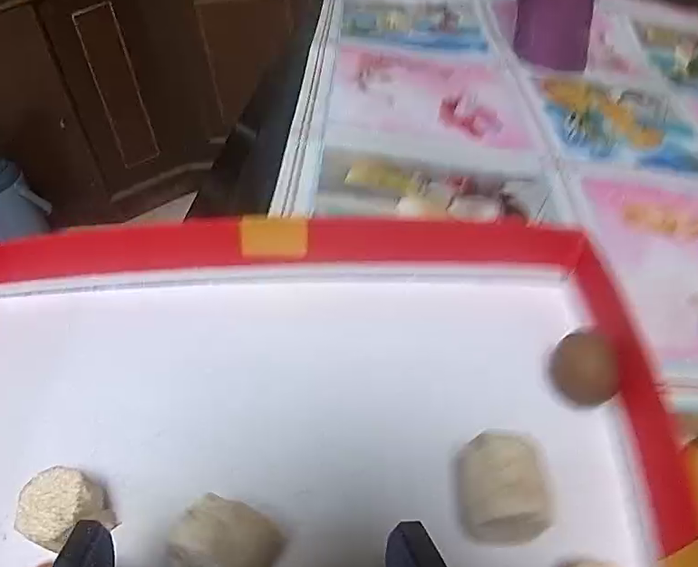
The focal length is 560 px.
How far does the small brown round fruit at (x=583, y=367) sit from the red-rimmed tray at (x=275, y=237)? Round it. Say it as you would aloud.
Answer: Twelve centimetres
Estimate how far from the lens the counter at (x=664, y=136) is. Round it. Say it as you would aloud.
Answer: Thirty-four centimetres
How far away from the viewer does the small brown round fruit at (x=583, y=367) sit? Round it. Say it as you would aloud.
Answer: Eighteen centimetres
